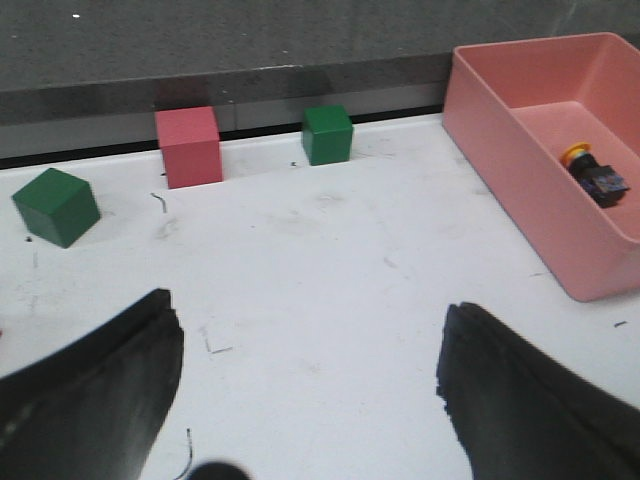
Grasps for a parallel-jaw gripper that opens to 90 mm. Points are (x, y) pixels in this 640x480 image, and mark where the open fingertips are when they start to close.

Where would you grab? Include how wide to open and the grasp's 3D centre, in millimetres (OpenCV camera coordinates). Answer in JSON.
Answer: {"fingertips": [[18, 236], [101, 191]], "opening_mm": 83, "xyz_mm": [-248, -4, 473]}

